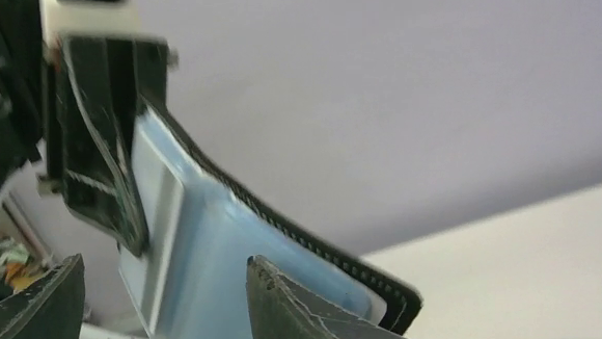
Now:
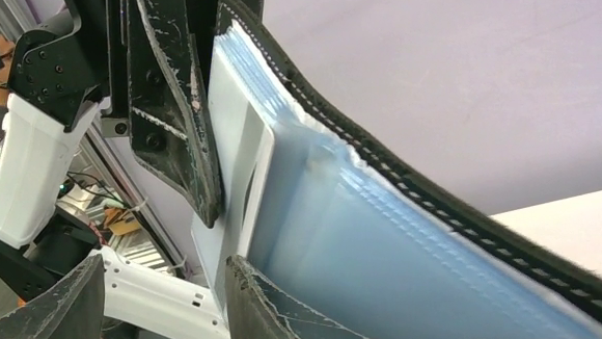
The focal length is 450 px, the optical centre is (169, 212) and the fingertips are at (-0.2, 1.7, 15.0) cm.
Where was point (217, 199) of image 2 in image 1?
[143, 236]
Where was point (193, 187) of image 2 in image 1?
[123, 229]
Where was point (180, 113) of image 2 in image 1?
[110, 175]
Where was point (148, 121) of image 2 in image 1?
[81, 182]
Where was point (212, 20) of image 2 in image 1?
[132, 107]
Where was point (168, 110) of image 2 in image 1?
[97, 174]
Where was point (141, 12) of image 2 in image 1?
[77, 102]
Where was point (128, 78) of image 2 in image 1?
[63, 150]
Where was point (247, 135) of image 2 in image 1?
[164, 188]
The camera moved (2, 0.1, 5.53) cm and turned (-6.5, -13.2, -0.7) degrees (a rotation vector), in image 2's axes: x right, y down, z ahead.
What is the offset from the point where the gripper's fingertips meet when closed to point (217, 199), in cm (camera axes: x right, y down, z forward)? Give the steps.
Same point in image 1: (143, 236)
Lens distortion: small
Corrected for the turn = (143, 236) rotated by (6.5, 13.2, 0.7) degrees = (248, 185)
Parallax in x = 248 - 217 = 31 px
Pixels from centre = 248 - 169 = 79 px
Depth = (focal length · move right - pixels from centre · move ahead) / parallax = (450 · 2 - 79 · 5.53) / 31 = (900 - 436.87) / 31 = 463.13 / 31 = 14.9 cm
Right of the camera = (x - centre x) · depth / focal length = (217 - 169) · 14.9 / 450 = 1.6 cm
Down from the camera = (y - centre y) · depth / focal length = (199 - 212) · 14.9 / 450 = -0.4 cm
From the fingertips = (right, down, depth) - fingertips = (1.6, -0.4, 14.9) - (-0.2, 1.7, 15.0) = (1.8, -2.1, -0.1) cm
Is that point where the fingertips would close? no
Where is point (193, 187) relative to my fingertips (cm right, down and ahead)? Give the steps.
Same point in image 1: (123, 229)
Lens distortion: small
Corrected for the turn = (123, 229) rotated by (6.5, 13.2, 0.7) degrees = (227, 178)
Parallax in x = 227 - 193 = 34 px
Pixels from centre = 227 - 169 = 58 px
Depth = (focal length · move right - pixels from centre · move ahead) / parallax = (450 · 2 - 58 · 5.53) / 34 = (900 - 320.74) / 34 = 579.26 / 34 = 17.0 cm
Right of the camera = (x - centre x) · depth / focal length = (193 - 169) · 17.0 / 450 = 0.9 cm
Down from the camera = (y - centre y) · depth / focal length = (187 - 212) · 17.0 / 450 = -0.9 cm
From the fingertips = (right, down, depth) - fingertips = (0.9, -0.9, 17.0) - (-0.2, 1.7, 15.0) = (1.1, -2.6, 2.0) cm
Is that point where the fingertips would close? no
